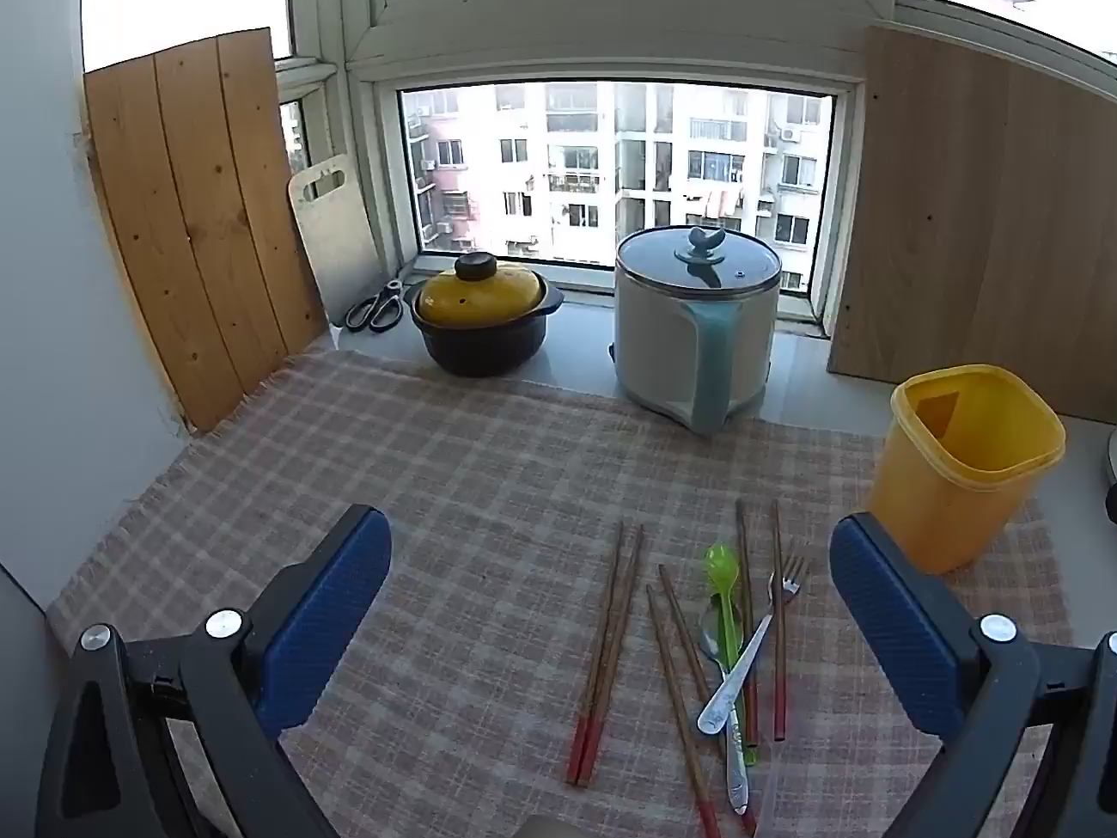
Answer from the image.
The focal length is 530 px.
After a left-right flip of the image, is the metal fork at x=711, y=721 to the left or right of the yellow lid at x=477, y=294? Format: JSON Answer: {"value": "left"}
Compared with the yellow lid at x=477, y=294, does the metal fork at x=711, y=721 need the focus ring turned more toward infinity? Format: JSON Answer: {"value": "no"}
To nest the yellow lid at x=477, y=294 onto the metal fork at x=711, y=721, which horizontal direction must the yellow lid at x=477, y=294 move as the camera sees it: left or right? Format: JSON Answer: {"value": "right"}
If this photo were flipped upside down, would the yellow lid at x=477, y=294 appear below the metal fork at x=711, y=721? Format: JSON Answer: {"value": "yes"}
